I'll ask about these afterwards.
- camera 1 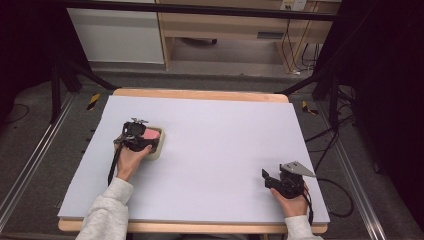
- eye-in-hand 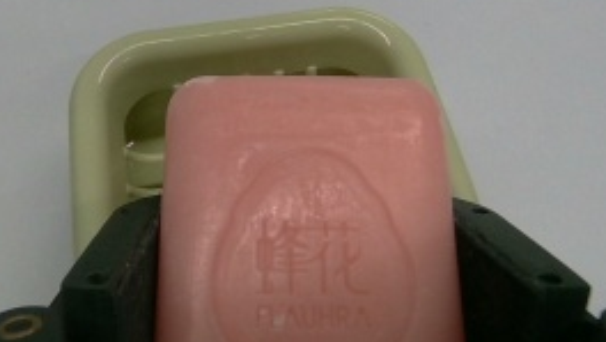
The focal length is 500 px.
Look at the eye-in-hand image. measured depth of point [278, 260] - 7.6 centimeters
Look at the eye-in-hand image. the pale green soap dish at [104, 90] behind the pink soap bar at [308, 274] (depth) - 3.5 centimeters
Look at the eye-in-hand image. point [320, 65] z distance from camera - 13.3 centimeters
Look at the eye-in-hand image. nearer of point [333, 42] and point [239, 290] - point [239, 290]
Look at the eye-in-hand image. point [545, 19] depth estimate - 17.8 centimeters
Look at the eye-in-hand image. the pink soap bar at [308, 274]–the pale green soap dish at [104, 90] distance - 6.8 centimeters
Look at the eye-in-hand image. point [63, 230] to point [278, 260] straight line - 8.0 centimeters
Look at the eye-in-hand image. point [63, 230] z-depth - 12.7 centimeters
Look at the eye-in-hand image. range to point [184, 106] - 8.3 centimeters
